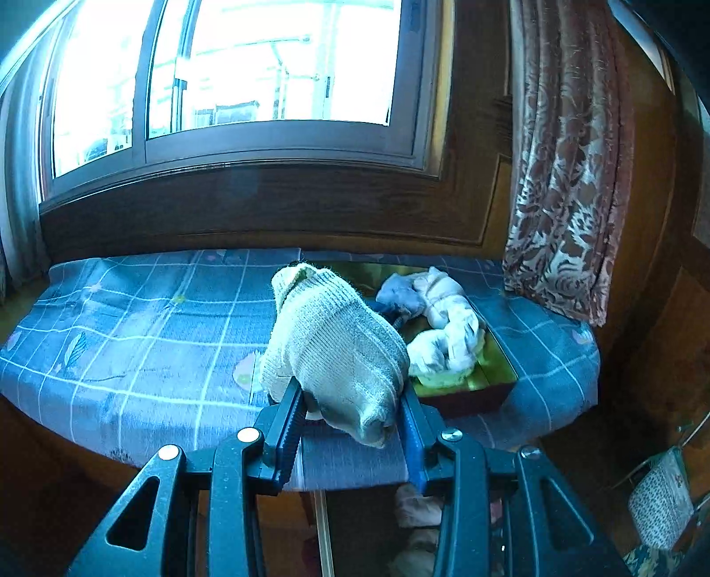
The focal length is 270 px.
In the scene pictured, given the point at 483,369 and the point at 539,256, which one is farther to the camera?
the point at 539,256

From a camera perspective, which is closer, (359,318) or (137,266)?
(359,318)

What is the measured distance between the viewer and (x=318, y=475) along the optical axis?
204mm

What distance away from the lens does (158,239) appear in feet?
1.558

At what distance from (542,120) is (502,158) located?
144 millimetres

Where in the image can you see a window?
(231, 67)

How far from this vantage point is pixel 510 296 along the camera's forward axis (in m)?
0.484

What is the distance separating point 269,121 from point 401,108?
0.275 metres

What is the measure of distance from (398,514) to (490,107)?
71.7 centimetres

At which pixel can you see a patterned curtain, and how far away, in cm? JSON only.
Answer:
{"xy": [568, 178], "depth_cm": 33.7}

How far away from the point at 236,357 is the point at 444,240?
18.72 inches

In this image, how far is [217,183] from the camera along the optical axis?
1.445 ft

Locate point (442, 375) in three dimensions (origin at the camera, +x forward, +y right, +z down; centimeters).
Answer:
(26.0, 9.1, 6.7)

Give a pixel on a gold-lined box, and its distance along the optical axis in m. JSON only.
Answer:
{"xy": [504, 362], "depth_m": 0.269}

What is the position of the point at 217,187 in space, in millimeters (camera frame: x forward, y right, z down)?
(446, -261, -234)

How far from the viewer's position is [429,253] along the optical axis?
22.39 inches

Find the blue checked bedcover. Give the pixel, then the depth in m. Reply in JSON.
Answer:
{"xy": [133, 333], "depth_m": 0.284}

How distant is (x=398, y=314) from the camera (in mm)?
350

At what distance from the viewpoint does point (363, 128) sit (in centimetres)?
47.7

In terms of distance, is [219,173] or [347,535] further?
[219,173]

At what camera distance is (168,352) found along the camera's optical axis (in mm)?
275
